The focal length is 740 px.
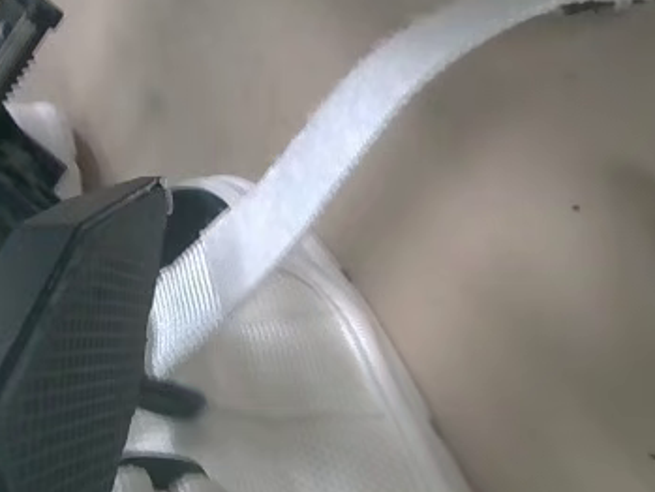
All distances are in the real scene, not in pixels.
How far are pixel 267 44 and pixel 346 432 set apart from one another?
9.5cm

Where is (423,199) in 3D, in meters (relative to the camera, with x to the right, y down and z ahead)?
(0.018, -0.009, 0.140)

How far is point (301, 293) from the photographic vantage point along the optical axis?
15.7cm

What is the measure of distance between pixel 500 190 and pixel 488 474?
48 millimetres

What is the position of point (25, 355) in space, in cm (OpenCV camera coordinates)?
(-2.5, 0.9, 6.4)

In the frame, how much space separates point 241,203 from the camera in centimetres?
12.0

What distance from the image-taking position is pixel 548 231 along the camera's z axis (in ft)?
0.390

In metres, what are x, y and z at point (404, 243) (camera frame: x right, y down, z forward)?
(0.015, -0.001, 0.144)

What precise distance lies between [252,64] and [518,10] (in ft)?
0.312

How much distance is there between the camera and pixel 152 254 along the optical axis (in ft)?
0.324

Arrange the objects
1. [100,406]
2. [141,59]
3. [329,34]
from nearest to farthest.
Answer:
[100,406] < [329,34] < [141,59]

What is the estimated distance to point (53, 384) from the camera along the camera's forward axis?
0.068 metres

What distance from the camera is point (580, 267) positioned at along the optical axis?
114 millimetres

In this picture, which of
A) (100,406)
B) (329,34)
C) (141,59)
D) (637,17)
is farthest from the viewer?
(141,59)

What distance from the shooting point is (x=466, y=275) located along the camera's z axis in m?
0.133

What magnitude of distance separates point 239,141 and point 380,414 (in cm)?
8.3

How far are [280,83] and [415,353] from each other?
0.074m

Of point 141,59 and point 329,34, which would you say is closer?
point 329,34

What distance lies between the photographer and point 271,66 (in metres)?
0.179

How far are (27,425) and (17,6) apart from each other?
12.4 cm

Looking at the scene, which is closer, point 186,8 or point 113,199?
point 113,199

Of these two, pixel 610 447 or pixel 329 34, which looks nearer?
pixel 610 447

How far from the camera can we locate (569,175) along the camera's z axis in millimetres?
115
